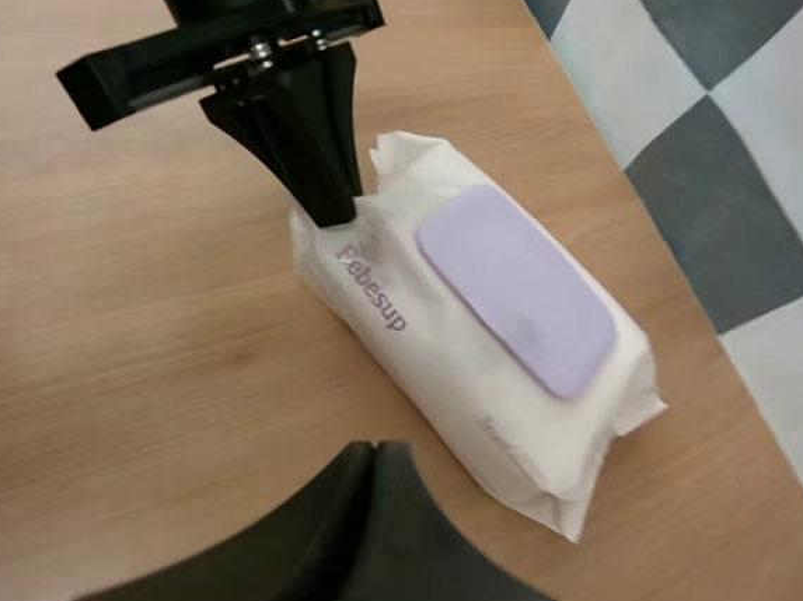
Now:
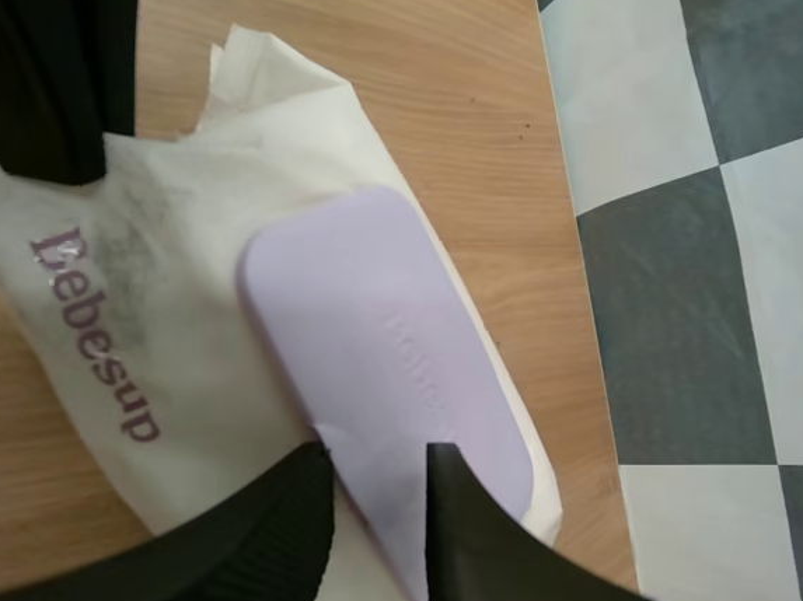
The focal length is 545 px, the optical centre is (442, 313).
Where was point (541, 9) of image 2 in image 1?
[549, 38]
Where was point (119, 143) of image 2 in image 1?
[359, 199]
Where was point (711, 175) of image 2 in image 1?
[704, 102]
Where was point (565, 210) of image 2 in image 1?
[613, 168]
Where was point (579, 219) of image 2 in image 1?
[626, 170]
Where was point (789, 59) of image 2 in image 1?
[725, 4]
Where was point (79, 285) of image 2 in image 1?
[357, 266]
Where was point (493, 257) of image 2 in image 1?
[569, 215]
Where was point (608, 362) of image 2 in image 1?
[683, 263]
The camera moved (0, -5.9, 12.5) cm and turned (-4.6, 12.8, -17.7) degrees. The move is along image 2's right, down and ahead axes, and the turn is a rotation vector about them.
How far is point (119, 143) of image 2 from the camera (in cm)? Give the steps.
In image 1: (359, 199)
Lens distortion: small
With the camera's turn undone = (359, 199) rotated by (4.6, -12.8, 17.7) degrees = (276, 104)
Disparity in x = 276 − 119 = 157 px
Pixels from centre = 276 − 442 = -166 px
Depth = (focal length × move right − pixels from centre × move ahead) ÷ disparity = (545 × 0 − (-166) × 12.5) ÷ 157 = (0 − (-2075)) ÷ 157 = 2075 ÷ 157 = 13.2 cm
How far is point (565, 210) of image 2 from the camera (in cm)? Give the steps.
In image 1: (613, 168)
Lens distortion: small
With the camera's turn undone = (613, 168) rotated by (4.6, -12.8, 17.7) degrees = (531, 169)
Disparity in y = 169 − 210 = -41 px
Pixels from centre = 169 − 313 = -144 px
Depth = (focal length × move down − pixels from centre × move ahead) ÷ disparity = (545 × (-5.9) − (-144) × 12.5) ÷ (-41) = (-3215.5 − (-1800)) ÷ (-41) = -1415.5 ÷ (-41) = 34.5 cm
